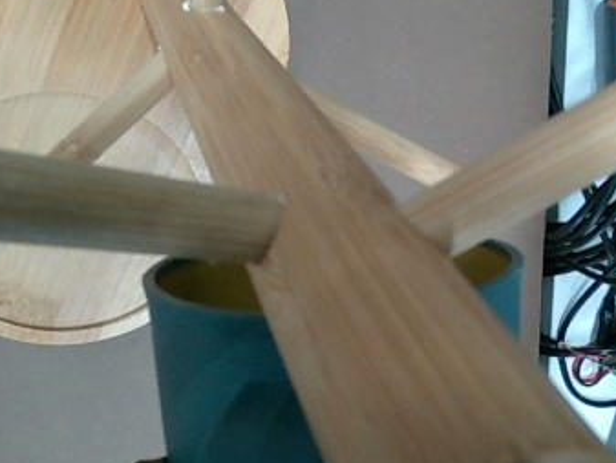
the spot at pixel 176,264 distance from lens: 14.3 cm
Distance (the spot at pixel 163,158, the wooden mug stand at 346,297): 26.8 cm
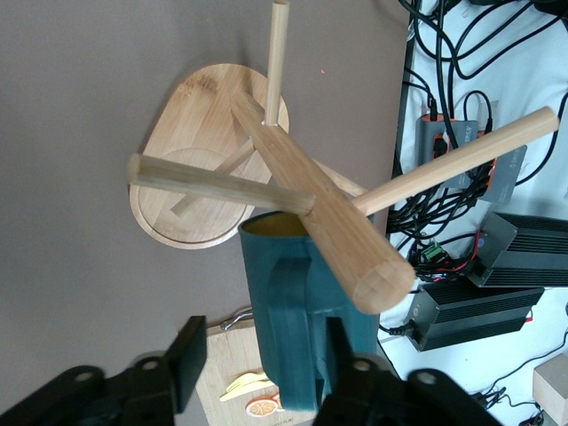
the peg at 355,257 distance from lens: 12.1 cm
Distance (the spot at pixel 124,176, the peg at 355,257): 31.6 cm
